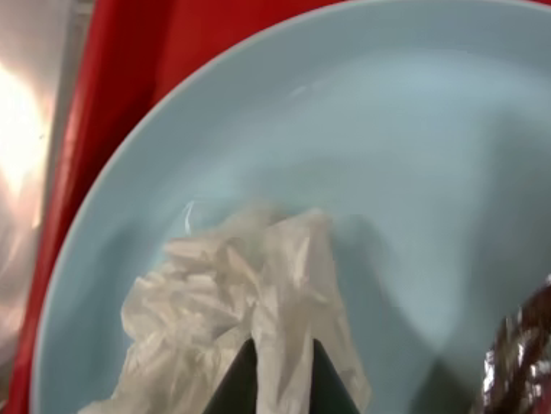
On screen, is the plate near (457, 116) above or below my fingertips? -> Above
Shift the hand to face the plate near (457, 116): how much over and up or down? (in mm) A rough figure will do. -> Right 47 mm, then up 36 mm
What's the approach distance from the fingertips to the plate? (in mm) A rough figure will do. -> 55 mm
